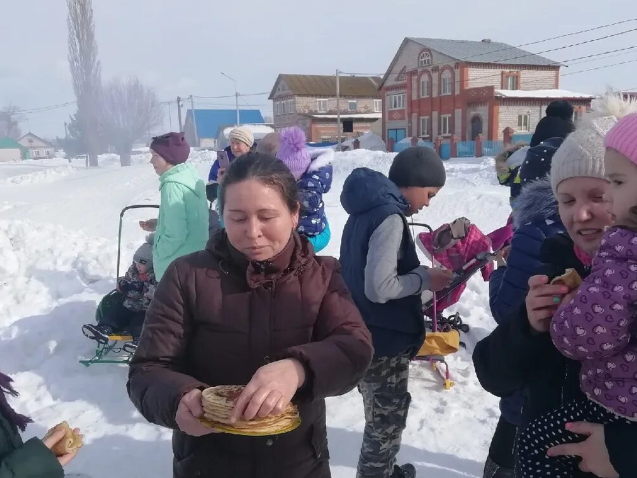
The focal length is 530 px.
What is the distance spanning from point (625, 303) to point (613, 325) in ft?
0.21

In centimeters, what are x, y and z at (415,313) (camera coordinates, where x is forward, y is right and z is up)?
(311, 57, -44)

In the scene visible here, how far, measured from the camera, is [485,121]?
111ft

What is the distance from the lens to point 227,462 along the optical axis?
1942 mm

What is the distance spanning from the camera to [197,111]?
6177 cm

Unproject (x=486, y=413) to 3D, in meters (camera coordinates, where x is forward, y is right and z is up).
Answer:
(4.47, 1.43, -1.49)

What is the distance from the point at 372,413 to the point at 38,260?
7227 mm

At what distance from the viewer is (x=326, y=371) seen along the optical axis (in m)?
1.75

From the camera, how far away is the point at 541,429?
1580 millimetres

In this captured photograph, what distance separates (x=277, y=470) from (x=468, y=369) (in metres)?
3.68

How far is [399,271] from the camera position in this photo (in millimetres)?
3070

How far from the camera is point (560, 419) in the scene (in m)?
1.54

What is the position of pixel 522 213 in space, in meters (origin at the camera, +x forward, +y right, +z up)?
(2.43, 0.94, 0.12)

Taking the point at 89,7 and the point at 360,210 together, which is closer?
the point at 360,210

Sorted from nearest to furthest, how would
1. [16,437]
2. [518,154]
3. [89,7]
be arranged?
[16,437], [518,154], [89,7]

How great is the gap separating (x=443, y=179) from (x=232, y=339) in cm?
197

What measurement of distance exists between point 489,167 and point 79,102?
44.2 meters

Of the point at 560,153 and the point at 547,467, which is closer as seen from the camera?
the point at 547,467

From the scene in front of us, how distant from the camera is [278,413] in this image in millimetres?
1541

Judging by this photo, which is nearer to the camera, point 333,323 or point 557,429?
point 557,429

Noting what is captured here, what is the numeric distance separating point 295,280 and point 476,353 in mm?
724

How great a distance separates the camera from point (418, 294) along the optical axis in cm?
311

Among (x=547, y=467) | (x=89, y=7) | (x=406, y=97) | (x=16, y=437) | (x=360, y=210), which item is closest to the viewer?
(x=547, y=467)
